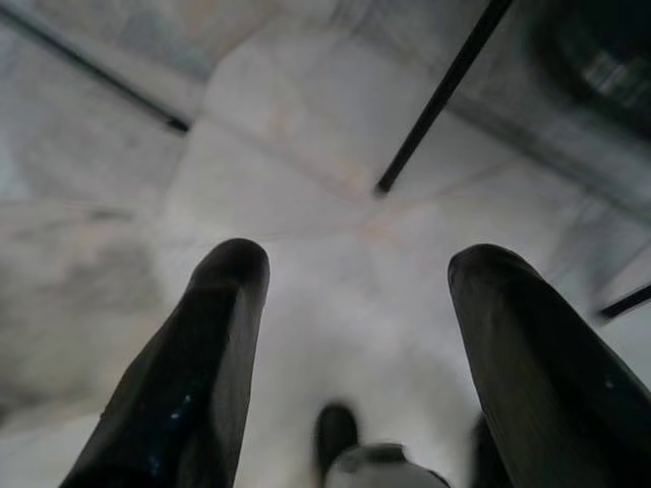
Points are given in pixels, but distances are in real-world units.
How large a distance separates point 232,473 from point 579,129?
0.915 m

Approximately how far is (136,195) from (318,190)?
29.1 cm

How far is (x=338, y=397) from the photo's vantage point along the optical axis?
63.2 centimetres

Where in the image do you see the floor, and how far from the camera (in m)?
[304, 131], 0.689 m

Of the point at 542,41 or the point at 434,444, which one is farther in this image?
the point at 542,41

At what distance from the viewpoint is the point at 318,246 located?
2.173 ft

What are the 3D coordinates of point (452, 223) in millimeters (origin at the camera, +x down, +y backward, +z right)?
(-35, -688, 203)

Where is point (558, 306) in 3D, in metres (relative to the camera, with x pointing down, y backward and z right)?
(0.011, -0.071, 0.040)

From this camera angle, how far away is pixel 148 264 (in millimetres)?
646

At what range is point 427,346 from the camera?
25.69 inches

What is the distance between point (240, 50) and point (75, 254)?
43.0cm

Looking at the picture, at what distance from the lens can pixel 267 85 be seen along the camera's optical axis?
697 millimetres

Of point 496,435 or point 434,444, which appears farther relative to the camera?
point 434,444

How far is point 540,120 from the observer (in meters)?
0.793

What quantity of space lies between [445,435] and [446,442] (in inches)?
0.42

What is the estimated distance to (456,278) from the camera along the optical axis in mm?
100

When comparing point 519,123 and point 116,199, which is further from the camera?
point 519,123

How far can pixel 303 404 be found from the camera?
0.628m
